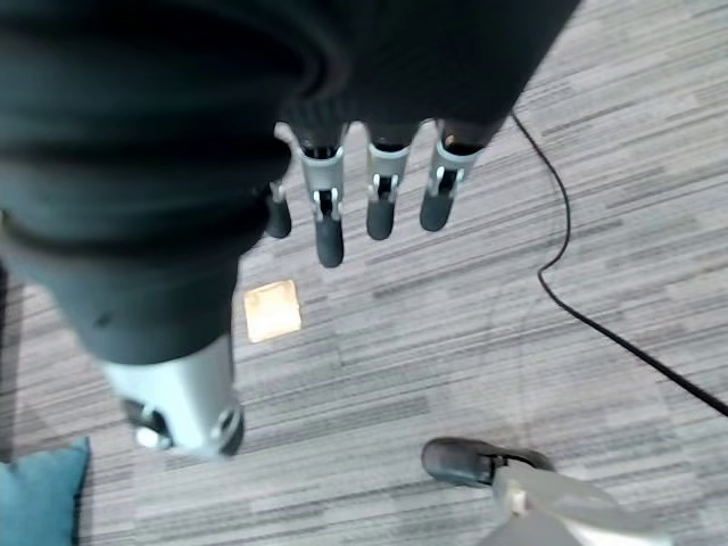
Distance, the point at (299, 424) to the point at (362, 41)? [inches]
24.7 in
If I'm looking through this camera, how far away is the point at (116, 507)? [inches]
25.8 in
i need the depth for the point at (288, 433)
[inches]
24.4 in
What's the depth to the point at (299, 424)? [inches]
24.4 in
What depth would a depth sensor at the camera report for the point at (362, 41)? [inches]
2.4 in
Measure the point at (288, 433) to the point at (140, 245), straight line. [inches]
23.4 in
